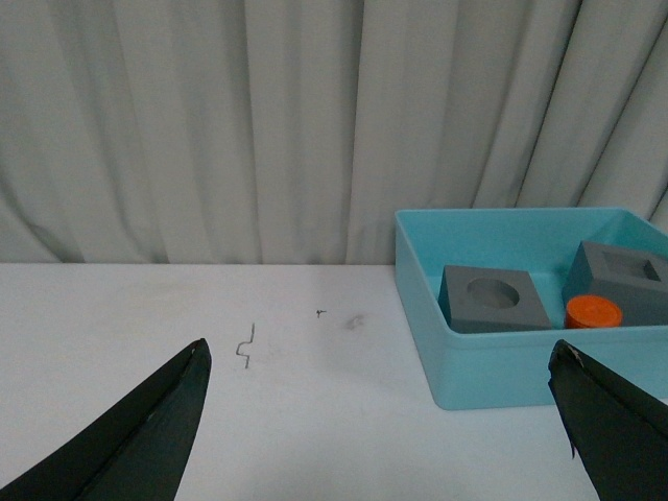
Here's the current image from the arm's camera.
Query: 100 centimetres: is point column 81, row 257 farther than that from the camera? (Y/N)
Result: N
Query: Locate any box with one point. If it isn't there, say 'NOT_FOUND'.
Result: column 459, row 366
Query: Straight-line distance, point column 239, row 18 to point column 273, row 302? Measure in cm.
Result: 32.6 centimetres
